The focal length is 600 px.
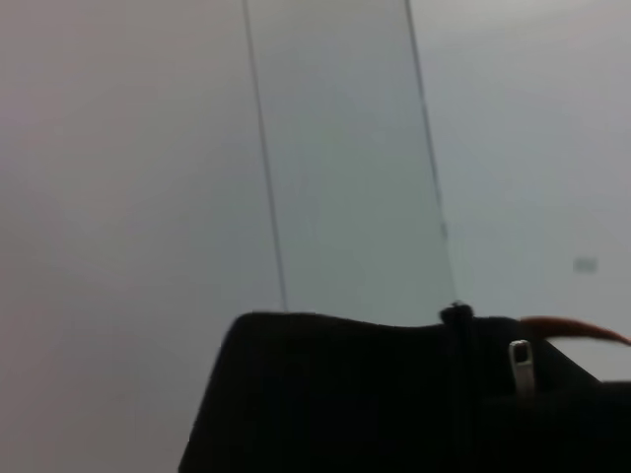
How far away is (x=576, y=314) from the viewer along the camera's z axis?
881mm

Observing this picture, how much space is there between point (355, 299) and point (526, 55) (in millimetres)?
479

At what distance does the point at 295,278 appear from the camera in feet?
2.348

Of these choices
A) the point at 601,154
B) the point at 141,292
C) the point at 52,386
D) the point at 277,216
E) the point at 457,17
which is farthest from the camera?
the point at 457,17

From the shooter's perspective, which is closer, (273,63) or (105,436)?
(105,436)

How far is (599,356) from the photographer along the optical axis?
2.815ft

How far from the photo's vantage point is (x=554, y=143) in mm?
906

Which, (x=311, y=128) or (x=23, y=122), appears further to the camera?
(x=311, y=128)

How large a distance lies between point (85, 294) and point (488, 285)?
65.8 centimetres

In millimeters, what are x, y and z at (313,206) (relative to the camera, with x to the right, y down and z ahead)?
(5, -42, 766)

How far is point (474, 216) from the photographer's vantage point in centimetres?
97.5

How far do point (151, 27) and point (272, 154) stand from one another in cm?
20.1

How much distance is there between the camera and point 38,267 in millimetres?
465

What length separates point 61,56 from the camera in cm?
51.0

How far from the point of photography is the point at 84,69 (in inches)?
20.67

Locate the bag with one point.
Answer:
[345,404]

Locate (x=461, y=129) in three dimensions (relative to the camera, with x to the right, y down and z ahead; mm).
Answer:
(252, -182, 995)

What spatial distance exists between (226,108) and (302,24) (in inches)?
9.06
